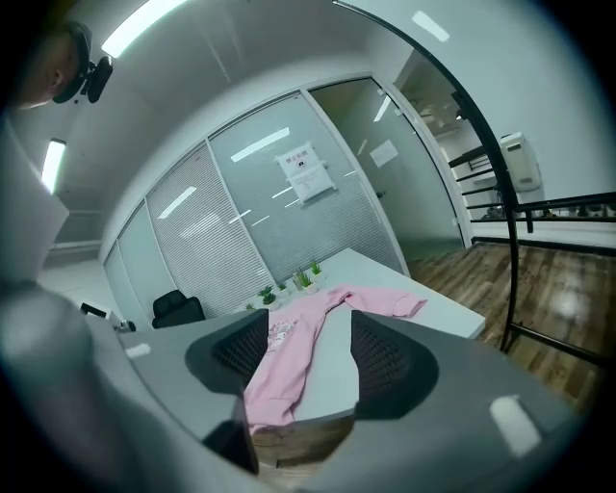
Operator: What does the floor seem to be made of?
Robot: It seems to be made of wood or wood-look planks.
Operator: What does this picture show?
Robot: A fisheye view past a dark gripper shows a pink long-sleeved garment lying on a white table in an office-like room.
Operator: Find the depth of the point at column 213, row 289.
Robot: It's roughly 126 centimetres from the lens.
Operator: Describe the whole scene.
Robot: A pink long-sleeved garment is spread on a white table, with small green potted plants along the far edge and dark gripper jaws in front. Behind the table are glass partitions with a paper notice and a dark chair. A black metal rack stands on the right, and part of a person's head is visible at the upper left.
